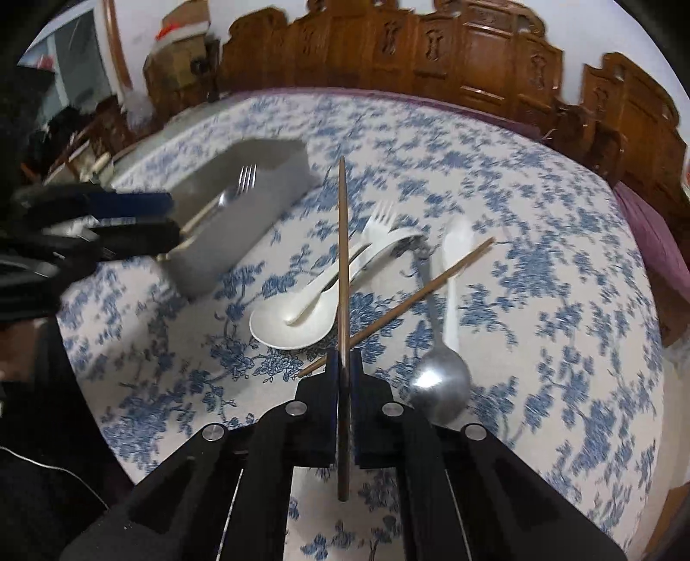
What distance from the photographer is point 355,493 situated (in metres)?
0.127

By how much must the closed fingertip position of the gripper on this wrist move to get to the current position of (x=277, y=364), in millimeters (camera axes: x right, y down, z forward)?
(-48, 16, 51)

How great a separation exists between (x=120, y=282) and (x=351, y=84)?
137.1cm

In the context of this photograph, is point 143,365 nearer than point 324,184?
Yes

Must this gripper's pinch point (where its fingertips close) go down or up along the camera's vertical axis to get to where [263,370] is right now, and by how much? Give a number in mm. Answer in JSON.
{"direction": "down", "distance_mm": 20}

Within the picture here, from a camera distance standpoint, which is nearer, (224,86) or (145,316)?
(145,316)

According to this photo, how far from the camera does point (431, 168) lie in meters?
0.322

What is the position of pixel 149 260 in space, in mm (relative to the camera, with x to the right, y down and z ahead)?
(-232, -36, 256)

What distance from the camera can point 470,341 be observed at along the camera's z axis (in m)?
0.180

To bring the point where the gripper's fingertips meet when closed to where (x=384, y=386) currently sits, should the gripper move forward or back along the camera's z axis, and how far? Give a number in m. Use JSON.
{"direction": "back", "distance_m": 0.035}

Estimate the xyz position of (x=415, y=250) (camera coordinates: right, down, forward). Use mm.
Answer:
(65, -38, 234)

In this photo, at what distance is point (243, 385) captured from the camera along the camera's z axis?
0.562ft

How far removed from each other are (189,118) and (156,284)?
836mm

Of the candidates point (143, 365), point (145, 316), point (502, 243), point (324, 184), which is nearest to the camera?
point (143, 365)

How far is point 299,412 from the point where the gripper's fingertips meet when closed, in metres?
0.054

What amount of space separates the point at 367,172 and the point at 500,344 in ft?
0.844

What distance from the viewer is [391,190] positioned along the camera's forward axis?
291 millimetres

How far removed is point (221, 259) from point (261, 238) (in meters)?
0.052

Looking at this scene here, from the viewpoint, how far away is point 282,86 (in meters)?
1.229

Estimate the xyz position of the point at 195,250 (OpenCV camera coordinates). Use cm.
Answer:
(-12.0, -3.3, 18.9)

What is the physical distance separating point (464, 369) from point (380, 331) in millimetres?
66

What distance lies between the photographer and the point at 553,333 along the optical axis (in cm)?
17.4

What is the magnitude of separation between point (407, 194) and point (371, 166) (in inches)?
3.08

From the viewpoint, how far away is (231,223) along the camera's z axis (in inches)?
8.45

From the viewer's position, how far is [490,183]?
301 millimetres

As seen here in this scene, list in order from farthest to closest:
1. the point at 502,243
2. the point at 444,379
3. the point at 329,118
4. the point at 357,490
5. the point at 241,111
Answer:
the point at 241,111 > the point at 329,118 > the point at 502,243 > the point at 444,379 > the point at 357,490
